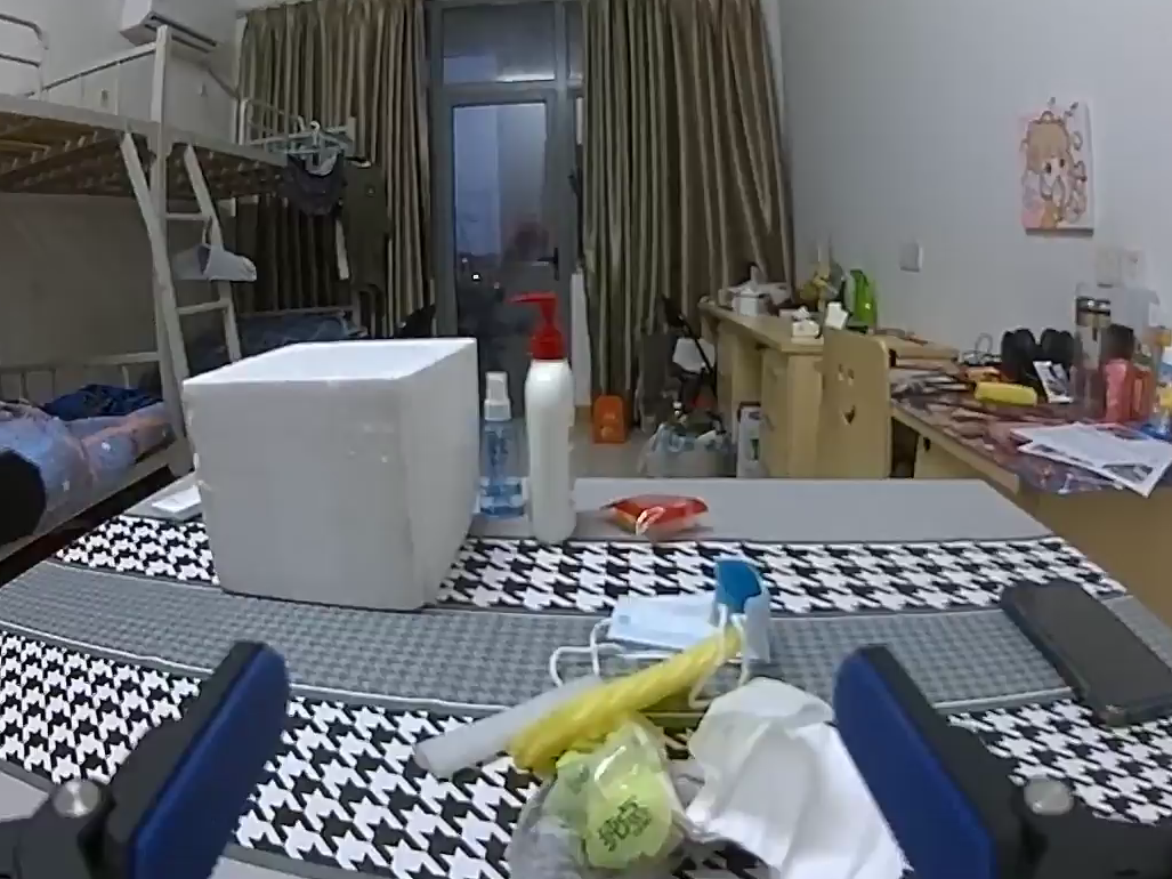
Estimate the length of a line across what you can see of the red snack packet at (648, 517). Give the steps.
Physical size ≈ 8.5 cm
Endpoints: (605, 517), (703, 517)
Size in pixels = 703 - 605 = 98 px
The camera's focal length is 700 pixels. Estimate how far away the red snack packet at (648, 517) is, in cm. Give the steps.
Depth = focal length × physical size / size in pixels = 700 × 8.5 / 98 = 60.7 cm
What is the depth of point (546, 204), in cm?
398.3
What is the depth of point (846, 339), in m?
1.302
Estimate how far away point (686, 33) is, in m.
3.487
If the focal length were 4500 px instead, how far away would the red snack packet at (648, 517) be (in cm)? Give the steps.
Depth = focal length × physical size / size in pixels = 4500 × 8.5 / 98 = 390.3 cm
